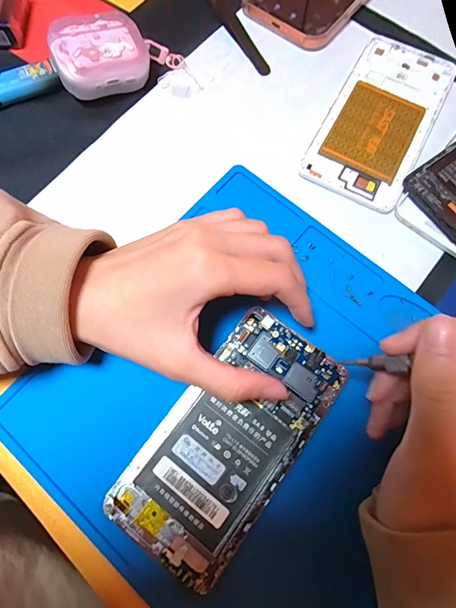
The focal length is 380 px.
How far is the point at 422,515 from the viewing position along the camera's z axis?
151mm

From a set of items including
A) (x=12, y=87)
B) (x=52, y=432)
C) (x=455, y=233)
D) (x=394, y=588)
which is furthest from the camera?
(x=12, y=87)

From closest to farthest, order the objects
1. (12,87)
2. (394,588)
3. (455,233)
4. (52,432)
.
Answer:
1. (394,588)
2. (52,432)
3. (455,233)
4. (12,87)

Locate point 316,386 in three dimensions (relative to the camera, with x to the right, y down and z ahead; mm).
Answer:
(51, 47, 217)

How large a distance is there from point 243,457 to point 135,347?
87mm

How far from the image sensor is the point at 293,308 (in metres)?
0.199

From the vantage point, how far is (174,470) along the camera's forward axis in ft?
0.682

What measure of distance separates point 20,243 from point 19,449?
0.395 ft

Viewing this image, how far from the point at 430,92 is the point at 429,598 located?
315 mm

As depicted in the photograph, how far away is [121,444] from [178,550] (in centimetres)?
6.3

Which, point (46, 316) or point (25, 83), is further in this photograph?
point (25, 83)

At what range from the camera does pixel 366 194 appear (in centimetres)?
25.9

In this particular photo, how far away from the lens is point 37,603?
0.934 feet

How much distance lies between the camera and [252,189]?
0.260 metres

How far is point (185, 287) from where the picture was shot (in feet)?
0.563

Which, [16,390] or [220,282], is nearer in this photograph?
[220,282]

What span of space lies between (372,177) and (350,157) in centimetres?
2.1

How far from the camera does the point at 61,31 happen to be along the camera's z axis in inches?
10.02

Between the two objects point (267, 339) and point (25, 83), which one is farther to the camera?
point (25, 83)

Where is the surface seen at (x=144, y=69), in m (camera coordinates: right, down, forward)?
(-0.061, -0.171, 0.270)

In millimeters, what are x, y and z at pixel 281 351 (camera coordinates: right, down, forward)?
(31, 28, 222)

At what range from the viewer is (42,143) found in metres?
0.273

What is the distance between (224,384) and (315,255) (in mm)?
114
